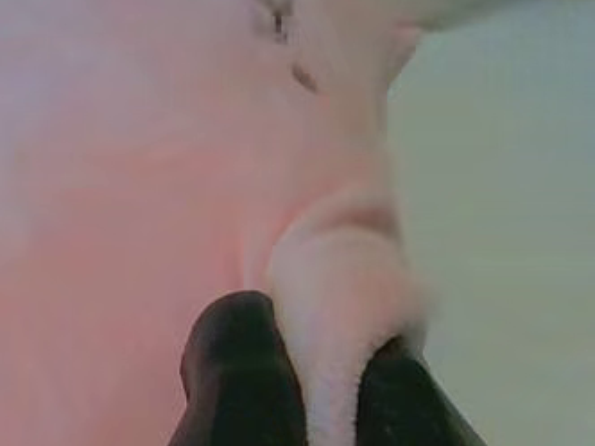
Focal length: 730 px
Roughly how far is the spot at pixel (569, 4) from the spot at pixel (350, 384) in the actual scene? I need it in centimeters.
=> 103.6 centimeters.
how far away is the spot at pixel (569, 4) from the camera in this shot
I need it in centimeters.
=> 99.8 centimeters.
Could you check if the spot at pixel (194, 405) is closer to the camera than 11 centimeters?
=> Yes.
